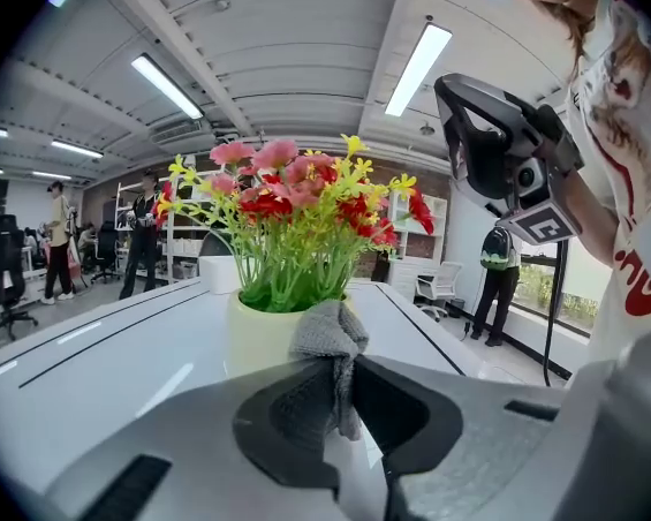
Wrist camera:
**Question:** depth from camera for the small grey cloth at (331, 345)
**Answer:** 8.6 cm

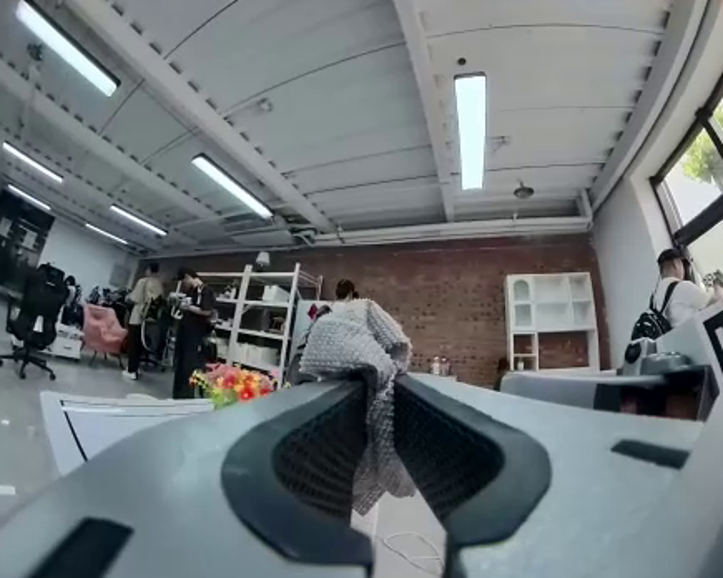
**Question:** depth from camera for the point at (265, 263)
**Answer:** 386.1 cm

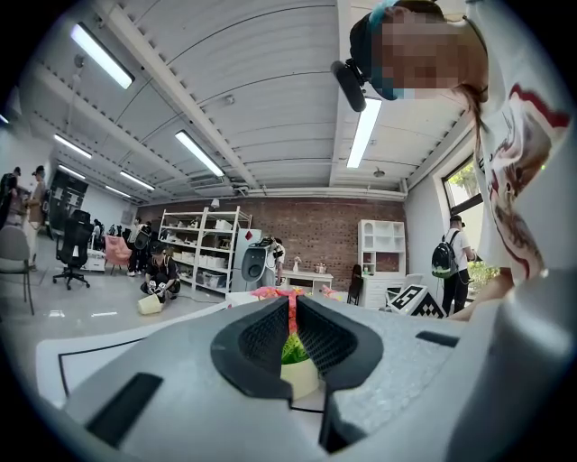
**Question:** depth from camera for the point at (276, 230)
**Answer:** 338.1 cm

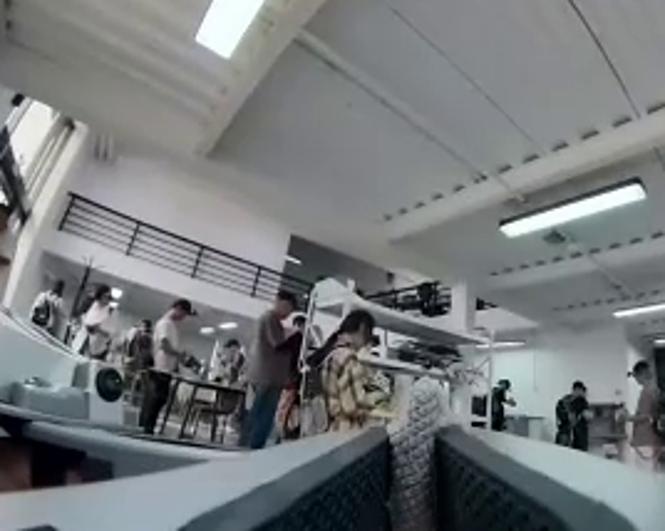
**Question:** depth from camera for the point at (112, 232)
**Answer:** 783.7 cm

